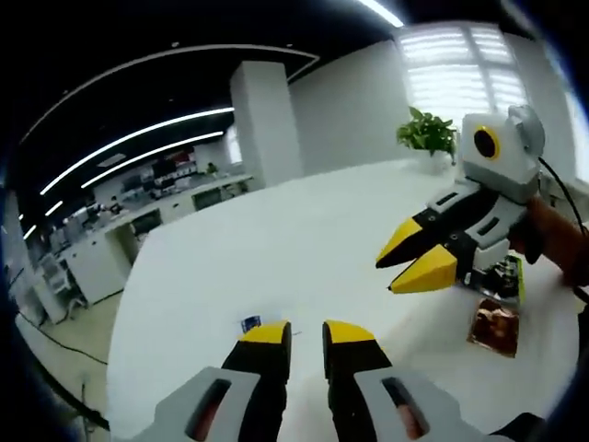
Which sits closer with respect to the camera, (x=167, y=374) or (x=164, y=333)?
(x=167, y=374)

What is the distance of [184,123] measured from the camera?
3.74m

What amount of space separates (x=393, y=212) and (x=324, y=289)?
28.7 cm

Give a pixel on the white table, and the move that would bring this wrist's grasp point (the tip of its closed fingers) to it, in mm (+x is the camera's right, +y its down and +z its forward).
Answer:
(304, 249), offset (3, -24, 202)

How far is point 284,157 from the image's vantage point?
8.706 ft

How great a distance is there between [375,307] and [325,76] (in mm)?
3579

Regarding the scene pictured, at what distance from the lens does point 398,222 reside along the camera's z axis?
0.36 metres

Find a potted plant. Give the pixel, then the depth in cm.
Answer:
(428, 134), 73.0 cm

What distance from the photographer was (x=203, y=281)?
277 mm

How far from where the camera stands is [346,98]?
8.030 ft

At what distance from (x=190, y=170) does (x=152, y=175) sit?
107.1 centimetres

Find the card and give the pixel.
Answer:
(250,323)

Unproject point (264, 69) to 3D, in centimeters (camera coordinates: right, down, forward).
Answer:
(-57.4, -240.0, 207.0)

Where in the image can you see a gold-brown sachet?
[497, 324]

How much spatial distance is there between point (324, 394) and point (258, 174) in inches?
109.11

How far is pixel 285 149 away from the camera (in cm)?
263.1

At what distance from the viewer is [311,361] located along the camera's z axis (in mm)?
141

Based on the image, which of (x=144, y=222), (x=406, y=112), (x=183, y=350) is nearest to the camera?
(x=183, y=350)

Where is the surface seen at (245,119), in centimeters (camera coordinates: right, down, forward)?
(-83.9, -163.4, 237.0)

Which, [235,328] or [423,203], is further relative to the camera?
[423,203]

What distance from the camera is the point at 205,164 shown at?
178.10 inches
